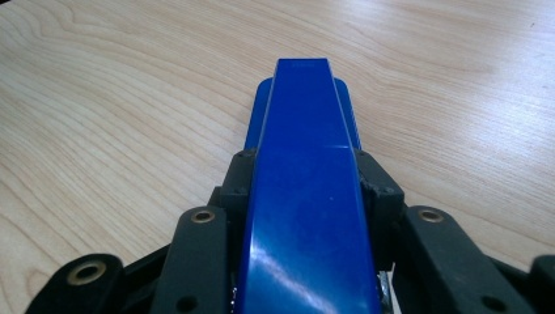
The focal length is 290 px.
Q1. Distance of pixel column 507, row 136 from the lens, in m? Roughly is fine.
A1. 0.14 m.

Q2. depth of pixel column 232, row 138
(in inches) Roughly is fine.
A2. 6 in.

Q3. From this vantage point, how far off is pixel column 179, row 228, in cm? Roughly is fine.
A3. 7 cm.

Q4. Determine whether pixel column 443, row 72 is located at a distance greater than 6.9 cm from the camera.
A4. Yes.

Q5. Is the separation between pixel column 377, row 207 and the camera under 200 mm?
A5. Yes.

